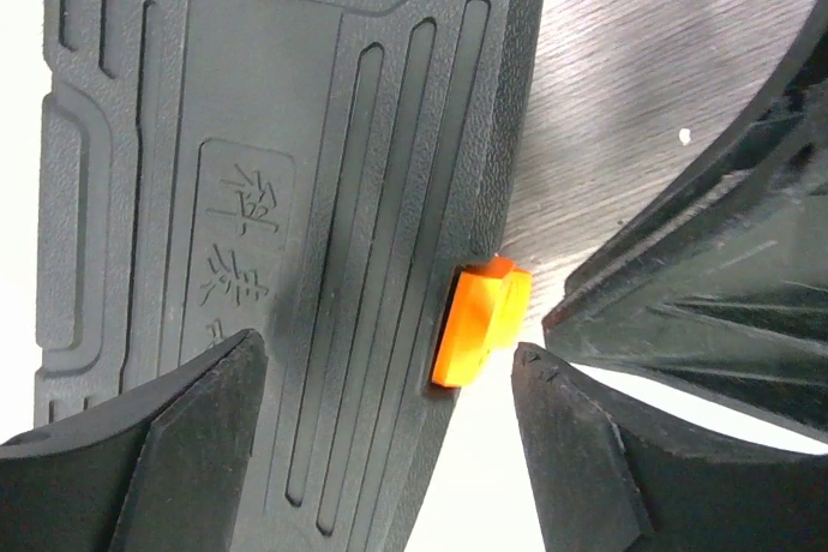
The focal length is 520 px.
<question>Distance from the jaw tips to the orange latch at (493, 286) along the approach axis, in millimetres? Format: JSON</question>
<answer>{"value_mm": 12}</answer>
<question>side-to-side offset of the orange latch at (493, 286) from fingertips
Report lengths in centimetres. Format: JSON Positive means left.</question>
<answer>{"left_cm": -3.0}</answer>
